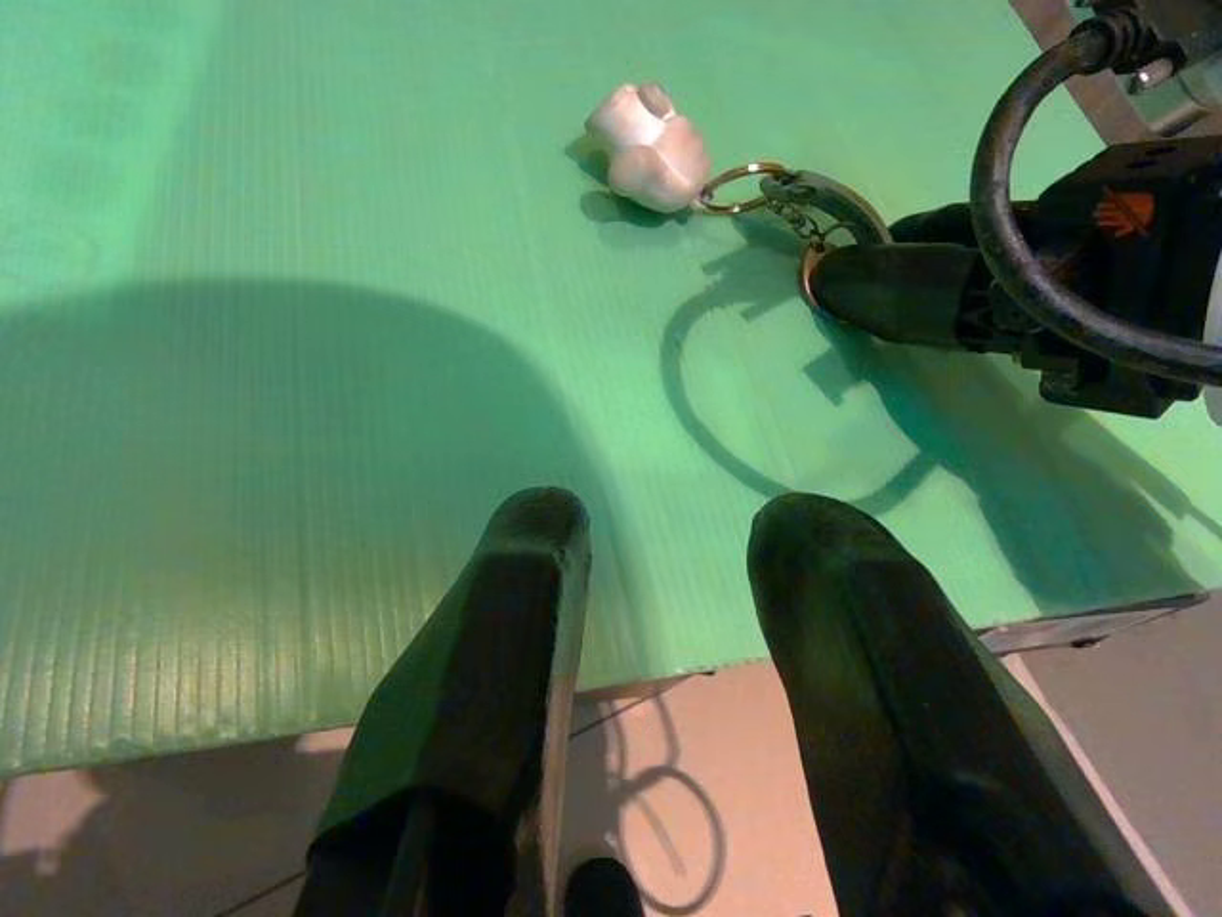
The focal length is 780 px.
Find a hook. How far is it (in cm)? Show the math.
Location: (646, 146)
Opposite edges: (604, 101), (694, 205)
Apparent size = √((694 − 604)² + (205 − 101)²) = 138 px
Actual size ≈ 3.6 cm
Distance = focal length × actual size / apparent size = 780 × 3.6 / 138 = 20.3 cm
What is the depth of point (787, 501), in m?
0.097
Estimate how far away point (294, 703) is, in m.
0.136
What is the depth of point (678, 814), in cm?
70.8
